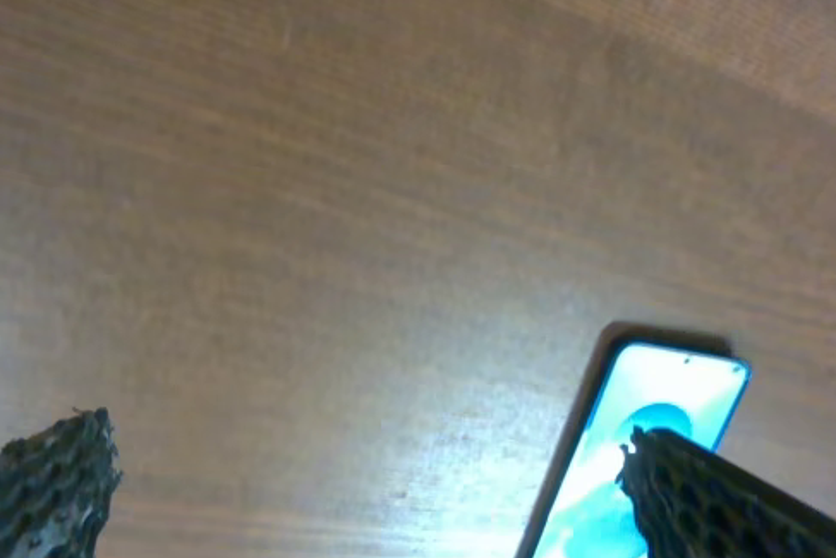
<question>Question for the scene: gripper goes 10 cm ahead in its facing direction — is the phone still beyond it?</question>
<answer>yes</answer>
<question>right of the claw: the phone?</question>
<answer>yes</answer>
